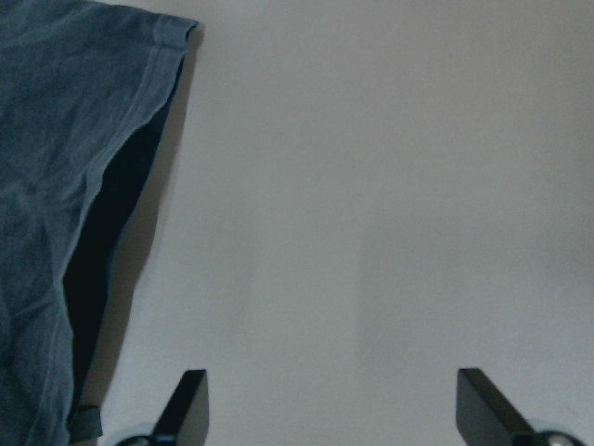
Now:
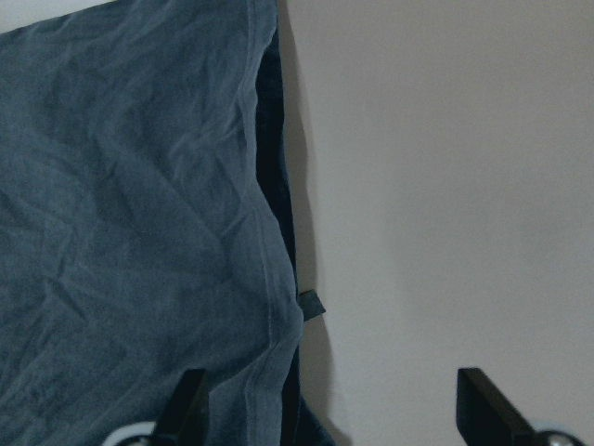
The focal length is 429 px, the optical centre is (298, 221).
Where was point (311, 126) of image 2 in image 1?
[170, 223]
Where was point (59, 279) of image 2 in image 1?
out of view
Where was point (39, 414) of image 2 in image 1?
out of view
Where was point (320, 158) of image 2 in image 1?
[164, 264]
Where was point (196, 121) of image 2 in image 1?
[38, 171]
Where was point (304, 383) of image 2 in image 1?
out of view
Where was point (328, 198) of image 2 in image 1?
[152, 315]
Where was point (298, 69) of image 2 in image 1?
[184, 149]
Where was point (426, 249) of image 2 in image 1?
[227, 417]
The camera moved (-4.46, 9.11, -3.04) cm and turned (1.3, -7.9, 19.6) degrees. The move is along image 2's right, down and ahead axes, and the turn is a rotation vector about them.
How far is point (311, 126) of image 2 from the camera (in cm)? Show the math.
Match in image 1: (170, 223)
Lens distortion: small
Without the rotation = (170, 223) rotated by (-1.3, 7.9, -19.6) degrees = (240, 264)
Parallax in y = 264 - 126 = 138 px
Pixels from centre = 264 - 221 = 43 px
Depth = (focal length · move down - pixels from centre · move ahead) / parallax = (429 · 9.11 - 43 · (-3.04)) / 138 = (3908.19 - (-130.72)) / 138 = 4038.91 / 138 = 29.3 cm
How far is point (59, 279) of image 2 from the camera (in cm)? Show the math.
Match in image 1: out of view, so can't triangulate
Depth by eye ≈ 30.0 cm
